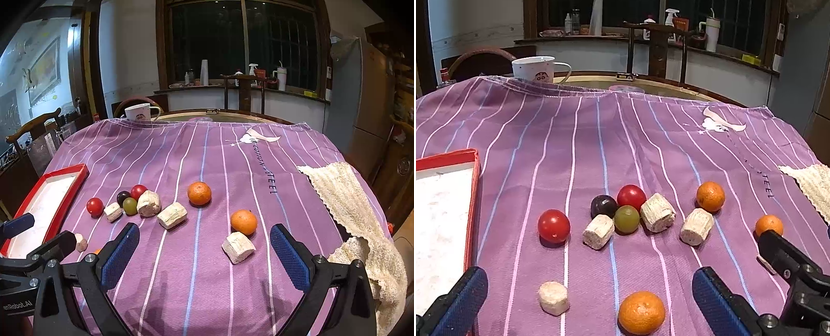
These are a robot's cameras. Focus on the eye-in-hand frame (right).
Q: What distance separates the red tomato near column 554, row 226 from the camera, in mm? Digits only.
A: 205
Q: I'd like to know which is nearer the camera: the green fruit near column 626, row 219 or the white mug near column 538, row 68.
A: green fruit
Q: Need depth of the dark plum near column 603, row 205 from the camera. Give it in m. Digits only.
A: 0.242
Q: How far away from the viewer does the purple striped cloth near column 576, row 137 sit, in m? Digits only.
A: 0.390
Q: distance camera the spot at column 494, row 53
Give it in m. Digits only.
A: 1.423
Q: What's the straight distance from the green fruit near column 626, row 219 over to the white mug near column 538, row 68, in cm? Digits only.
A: 42.1
